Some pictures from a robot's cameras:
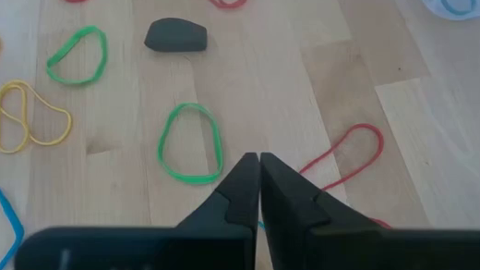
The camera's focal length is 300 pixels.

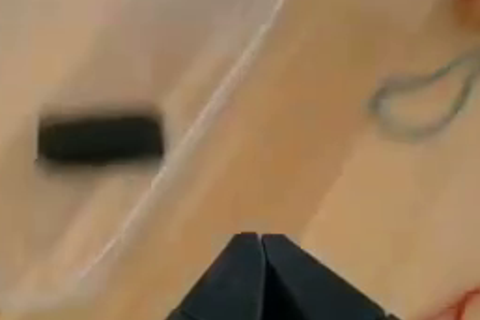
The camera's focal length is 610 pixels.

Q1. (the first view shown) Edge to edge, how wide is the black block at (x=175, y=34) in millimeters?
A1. 28

